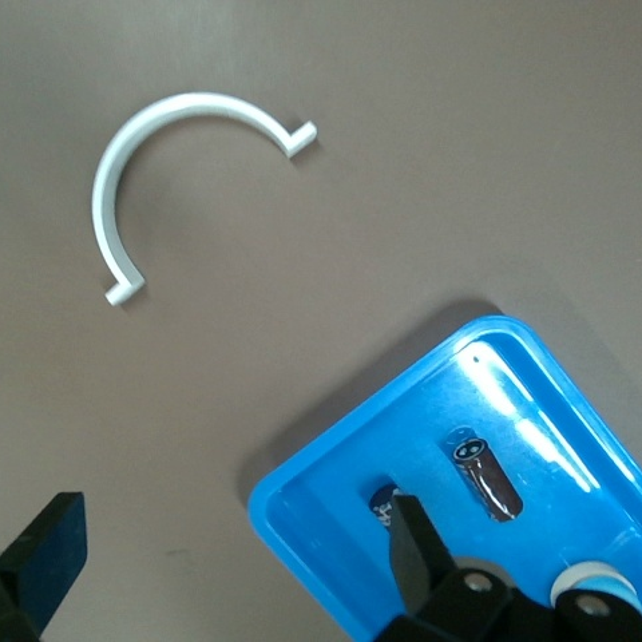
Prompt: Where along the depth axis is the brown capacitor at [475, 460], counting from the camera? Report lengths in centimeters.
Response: 39.7 cm

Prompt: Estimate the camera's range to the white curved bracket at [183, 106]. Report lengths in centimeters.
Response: 36.7 cm

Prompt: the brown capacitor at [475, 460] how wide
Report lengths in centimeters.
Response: 2.5 cm

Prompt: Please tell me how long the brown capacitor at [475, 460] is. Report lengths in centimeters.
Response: 7.0 cm

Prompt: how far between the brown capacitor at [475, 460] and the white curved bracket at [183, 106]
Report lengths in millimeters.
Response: 341 mm

